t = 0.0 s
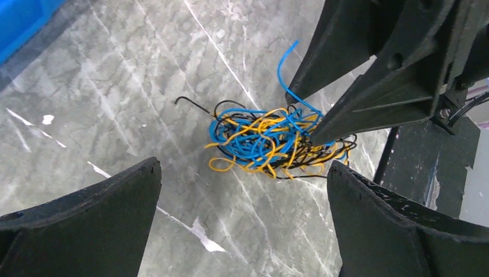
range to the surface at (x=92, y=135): 21.0 cm.
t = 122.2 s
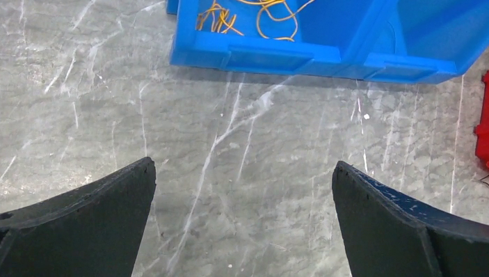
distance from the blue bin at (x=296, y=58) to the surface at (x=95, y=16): 16.9 cm.
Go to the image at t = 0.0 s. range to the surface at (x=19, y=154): 19.2 cm.
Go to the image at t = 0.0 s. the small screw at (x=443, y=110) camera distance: 35.2 cm.
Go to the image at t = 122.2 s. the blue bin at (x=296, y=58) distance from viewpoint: 24.7 cm.
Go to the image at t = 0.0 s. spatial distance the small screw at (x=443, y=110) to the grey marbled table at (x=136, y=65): 34.7 cm.
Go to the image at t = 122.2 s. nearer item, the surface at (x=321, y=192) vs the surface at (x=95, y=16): The surface at (x=95, y=16).
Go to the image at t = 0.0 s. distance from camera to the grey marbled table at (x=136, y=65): 23.3 cm.
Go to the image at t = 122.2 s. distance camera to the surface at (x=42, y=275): 7.3 cm.
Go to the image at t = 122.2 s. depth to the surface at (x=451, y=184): 35.0 cm.
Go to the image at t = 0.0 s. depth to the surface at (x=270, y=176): 25.6 cm.
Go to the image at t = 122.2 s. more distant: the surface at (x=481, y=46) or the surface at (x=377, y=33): The surface at (x=481, y=46).
